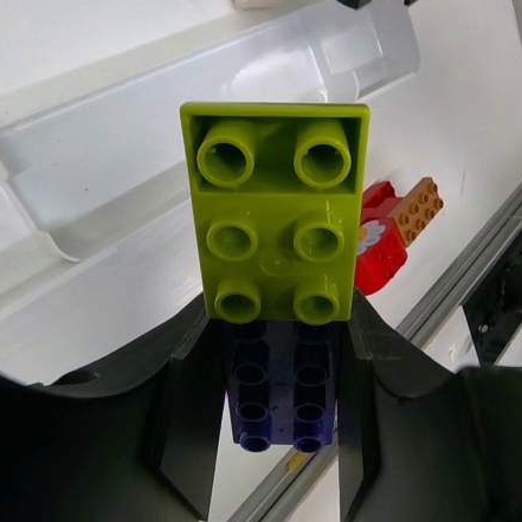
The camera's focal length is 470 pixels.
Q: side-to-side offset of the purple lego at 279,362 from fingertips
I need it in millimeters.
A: right: 2
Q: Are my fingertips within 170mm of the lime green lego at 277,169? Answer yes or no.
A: yes
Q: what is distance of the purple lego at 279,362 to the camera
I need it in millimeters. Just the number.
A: 119
